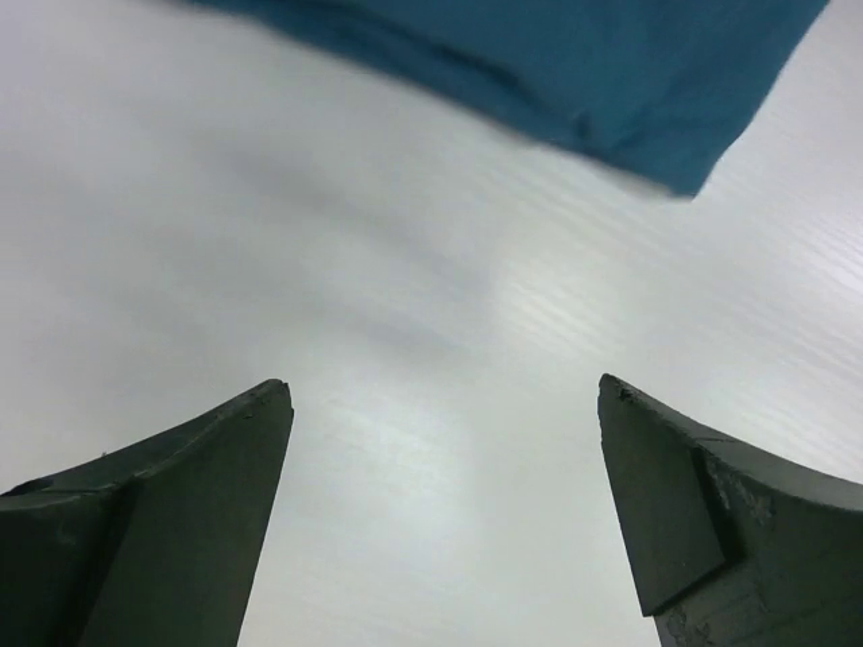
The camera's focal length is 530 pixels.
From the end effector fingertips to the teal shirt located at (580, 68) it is 12.8 cm.
